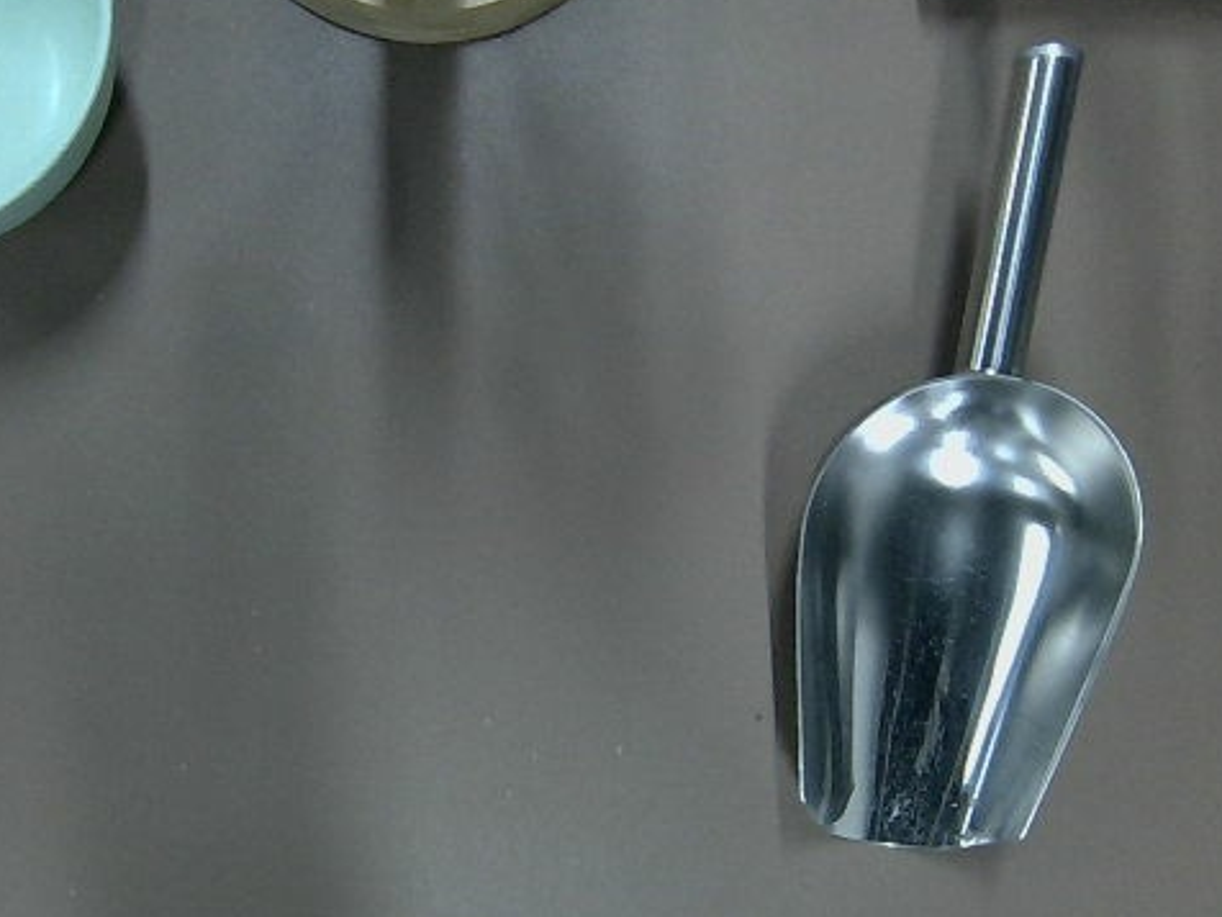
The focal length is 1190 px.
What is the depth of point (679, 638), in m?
0.380
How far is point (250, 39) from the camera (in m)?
0.390
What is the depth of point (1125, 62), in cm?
38.4
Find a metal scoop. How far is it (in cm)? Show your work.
Location: (976, 517)
Opposite edges: (871, 413), (1141, 503)
Size in the image = sqrt((1141 - 871)^2 + (503 - 413)^2) = 285 px
True size ≈ 8.1 cm
Distance from the camera = focal length * true size / size in the image = 1190 * 8.1 / 285 = 33.8 cm
